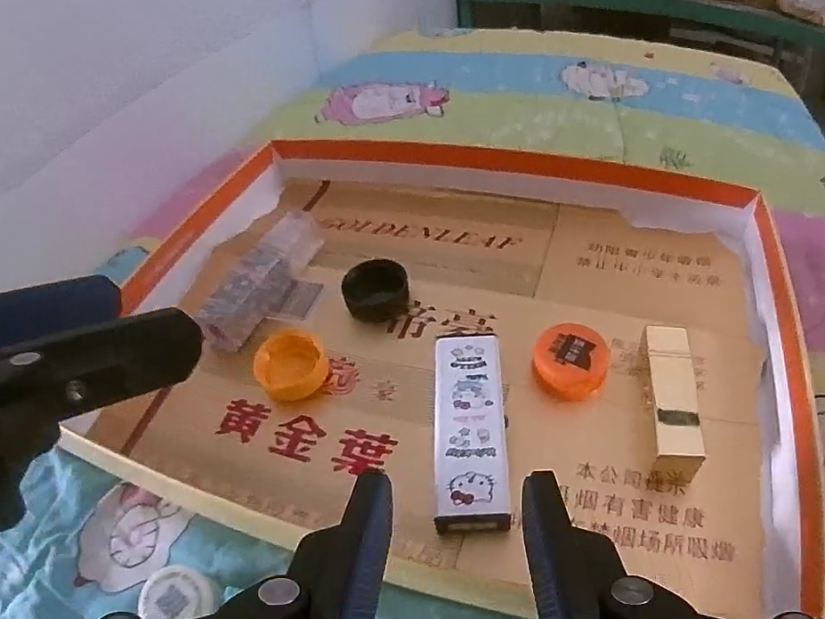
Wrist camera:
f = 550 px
If the robot picked up the white cartoon box at <469, 434> and carried it over to the black cap at <376, 289>, would it move up or down in the image? Answer in JSON. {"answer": "up"}
Look at the orange-rimmed cardboard tray at <788, 305>: is the open orange cap at <291, 364> to its left or its right in the photo? Answer in JSON. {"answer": "left"}
To reach the open orange cap at <291, 364>, which way would the cartoon-sheep cloth at <561, 109> need to slide across the image, right or left? Answer in JSON. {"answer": "left"}
If the robot picked up the black cap at <376, 289> and set it down at the white lid at <175, 594>, would the object move farther from the camera or closer to the camera? Answer in JSON. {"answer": "closer"}
Which vertical direction in the image is the white lid at <175, 594> from the orange lid at <570, 362>? Answer up or down. Answer in JSON. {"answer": "down"}
Seen from the camera, does the cartoon-sheep cloth at <561, 109> have to move closer or farther to get over to the gold box at <674, 416>? Answer in JSON. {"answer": "closer"}
Is the 5cm finger gap wide enough to fit the white cartoon box at <469, 434>? Answer in JSON. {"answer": true}
To end up at the cartoon-sheep cloth at <561, 109>, does the white cartoon box at <469, 434> have to move farther from the camera or closer to it? Answer in JSON. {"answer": "farther"}
